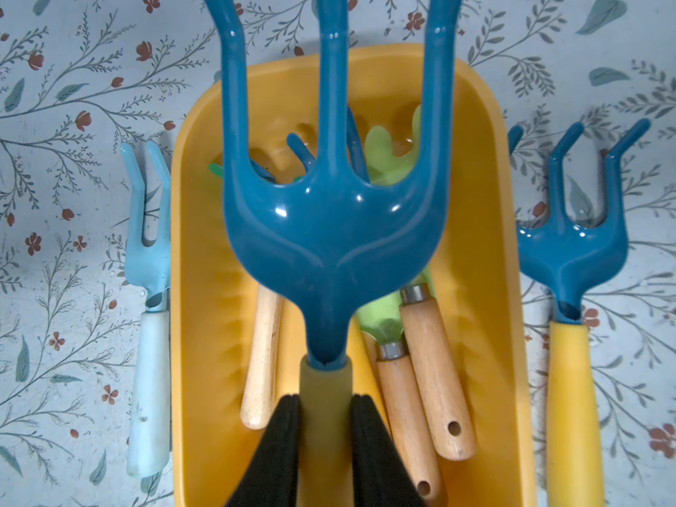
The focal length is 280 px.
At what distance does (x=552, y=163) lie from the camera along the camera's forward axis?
0.188 m

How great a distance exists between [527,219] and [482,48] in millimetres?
116

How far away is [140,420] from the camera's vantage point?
20.6 centimetres

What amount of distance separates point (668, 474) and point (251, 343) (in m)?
0.270

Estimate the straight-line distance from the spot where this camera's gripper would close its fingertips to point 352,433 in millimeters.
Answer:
15

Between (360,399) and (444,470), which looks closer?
(360,399)

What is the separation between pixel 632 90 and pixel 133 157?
1.182ft

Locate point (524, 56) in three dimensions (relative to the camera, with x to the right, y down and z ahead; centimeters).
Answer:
(12.8, -12.6, 19.7)

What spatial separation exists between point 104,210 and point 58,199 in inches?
1.91

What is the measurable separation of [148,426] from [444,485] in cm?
20.5

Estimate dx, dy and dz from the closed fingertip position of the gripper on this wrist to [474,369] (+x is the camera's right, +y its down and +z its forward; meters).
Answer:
(0.079, 0.011, 0.067)

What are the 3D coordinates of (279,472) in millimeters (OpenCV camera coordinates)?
(-13, 45, 63)

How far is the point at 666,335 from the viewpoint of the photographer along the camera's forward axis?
0.590ft

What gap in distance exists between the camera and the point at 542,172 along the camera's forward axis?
192 millimetres

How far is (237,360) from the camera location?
0.194m

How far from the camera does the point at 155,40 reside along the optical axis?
23.4 cm

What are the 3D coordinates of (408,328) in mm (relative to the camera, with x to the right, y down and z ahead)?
(42, 42, 173)

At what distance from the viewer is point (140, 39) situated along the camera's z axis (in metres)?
0.236

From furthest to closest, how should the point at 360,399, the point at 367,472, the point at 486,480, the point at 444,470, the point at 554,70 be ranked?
1. the point at 554,70
2. the point at 444,470
3. the point at 486,480
4. the point at 360,399
5. the point at 367,472

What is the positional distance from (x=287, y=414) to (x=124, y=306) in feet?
0.704

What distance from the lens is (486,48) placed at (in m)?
0.200

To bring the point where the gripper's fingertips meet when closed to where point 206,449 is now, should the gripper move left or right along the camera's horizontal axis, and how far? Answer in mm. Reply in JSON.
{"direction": "left", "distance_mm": 72}

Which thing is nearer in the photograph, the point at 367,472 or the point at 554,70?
the point at 367,472

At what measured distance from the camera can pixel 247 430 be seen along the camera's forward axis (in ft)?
0.636

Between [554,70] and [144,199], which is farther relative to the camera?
[144,199]

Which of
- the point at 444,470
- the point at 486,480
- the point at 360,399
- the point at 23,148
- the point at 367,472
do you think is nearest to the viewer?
the point at 367,472

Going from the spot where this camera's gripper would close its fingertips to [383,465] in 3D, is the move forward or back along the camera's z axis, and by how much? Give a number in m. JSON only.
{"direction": "back", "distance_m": 0.031}
